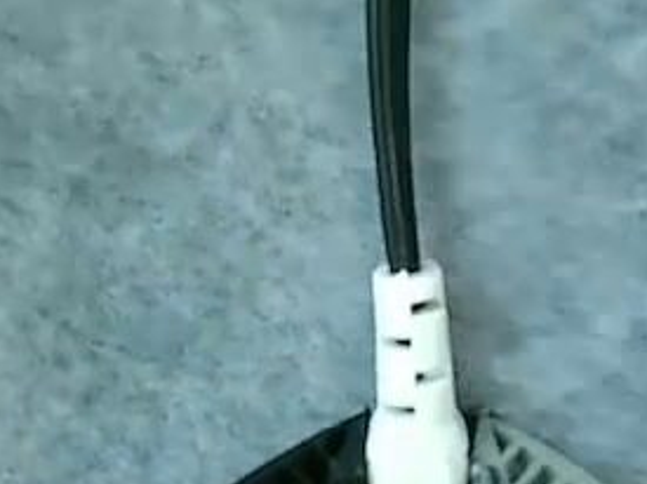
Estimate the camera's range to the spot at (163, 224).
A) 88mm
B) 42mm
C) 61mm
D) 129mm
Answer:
D
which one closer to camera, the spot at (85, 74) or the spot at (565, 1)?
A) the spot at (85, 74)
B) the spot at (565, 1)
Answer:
B
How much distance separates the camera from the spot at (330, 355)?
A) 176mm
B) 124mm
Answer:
B
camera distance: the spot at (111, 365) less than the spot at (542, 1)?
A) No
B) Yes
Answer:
A
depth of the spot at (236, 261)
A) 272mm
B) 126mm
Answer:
B
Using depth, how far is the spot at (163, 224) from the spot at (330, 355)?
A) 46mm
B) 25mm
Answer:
B
